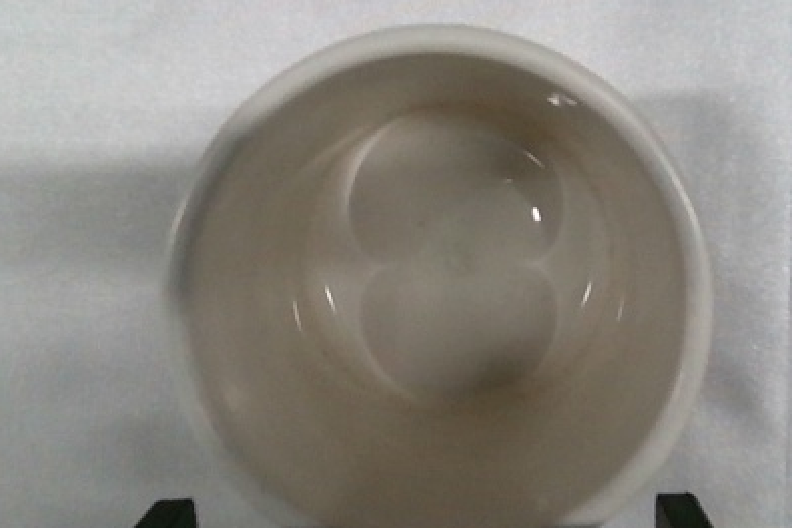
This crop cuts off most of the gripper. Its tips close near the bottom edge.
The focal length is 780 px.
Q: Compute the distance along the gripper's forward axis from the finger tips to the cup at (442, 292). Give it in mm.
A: 57
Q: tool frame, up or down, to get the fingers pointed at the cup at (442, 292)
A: up
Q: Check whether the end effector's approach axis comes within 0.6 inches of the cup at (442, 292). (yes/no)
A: No
